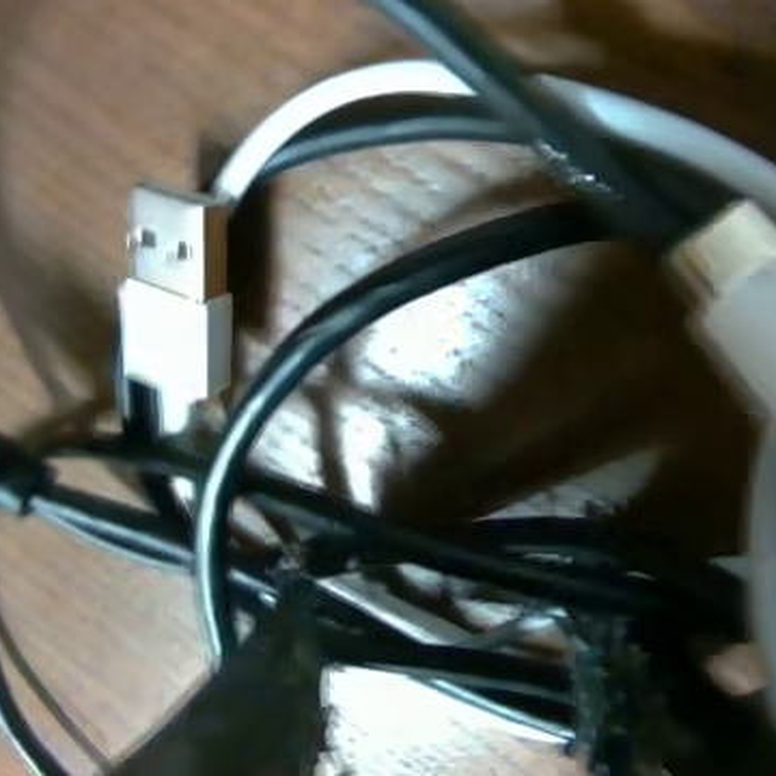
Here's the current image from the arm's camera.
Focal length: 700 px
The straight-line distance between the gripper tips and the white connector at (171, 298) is 5.8 cm.
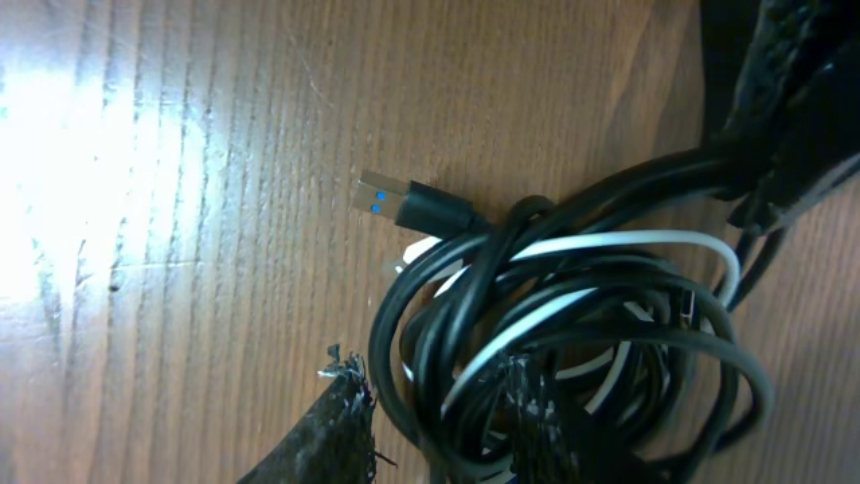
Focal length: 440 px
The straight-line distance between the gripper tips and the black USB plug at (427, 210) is 5.8 cm.
